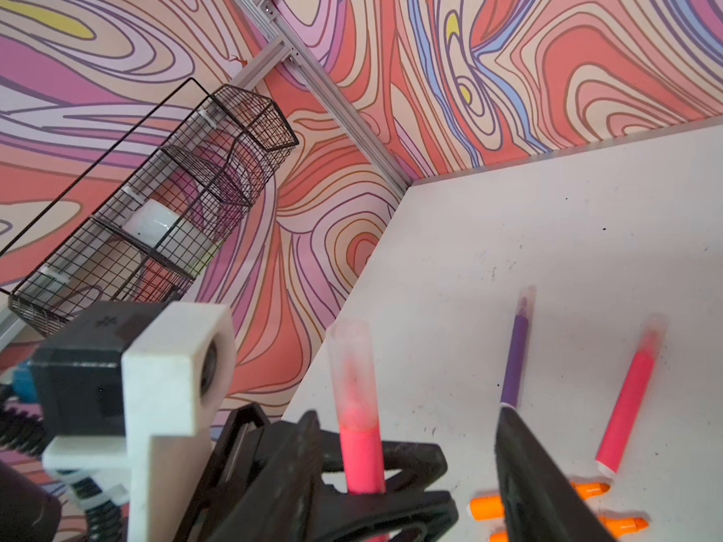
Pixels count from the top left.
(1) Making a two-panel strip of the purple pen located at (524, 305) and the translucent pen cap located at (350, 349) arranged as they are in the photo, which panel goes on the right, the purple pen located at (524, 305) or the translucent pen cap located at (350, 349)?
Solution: The purple pen
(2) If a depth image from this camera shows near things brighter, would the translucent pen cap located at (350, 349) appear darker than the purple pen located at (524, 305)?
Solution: No
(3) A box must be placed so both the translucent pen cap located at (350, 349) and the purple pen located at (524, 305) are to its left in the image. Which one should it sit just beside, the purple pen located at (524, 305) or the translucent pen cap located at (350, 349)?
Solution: The purple pen
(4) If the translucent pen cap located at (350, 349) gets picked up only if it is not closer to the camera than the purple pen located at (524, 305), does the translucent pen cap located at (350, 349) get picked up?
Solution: No
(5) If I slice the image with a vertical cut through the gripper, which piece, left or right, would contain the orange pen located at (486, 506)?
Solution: Right
